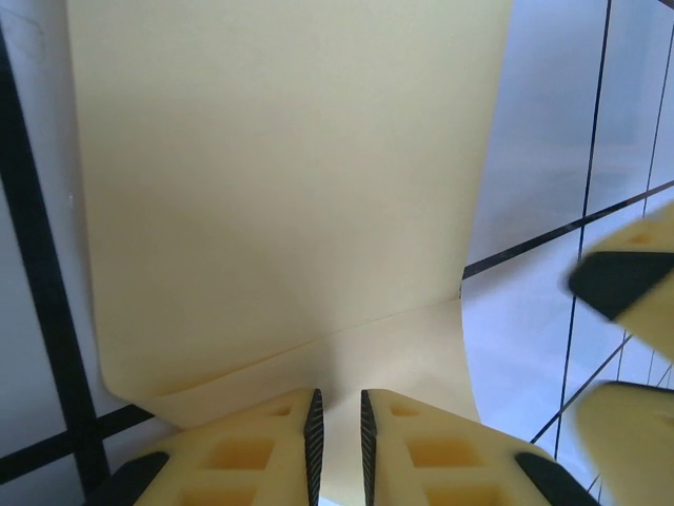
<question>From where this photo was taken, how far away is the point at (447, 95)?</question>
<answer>105 millimeters.</answer>
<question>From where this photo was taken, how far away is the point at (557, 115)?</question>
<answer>150 millimeters.</answer>
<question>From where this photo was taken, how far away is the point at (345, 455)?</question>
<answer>101 millimeters.</answer>
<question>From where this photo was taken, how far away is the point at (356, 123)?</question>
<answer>86 millimeters.</answer>
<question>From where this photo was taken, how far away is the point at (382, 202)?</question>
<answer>95 millimeters.</answer>
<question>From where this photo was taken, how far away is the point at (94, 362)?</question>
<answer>63 millimeters.</answer>
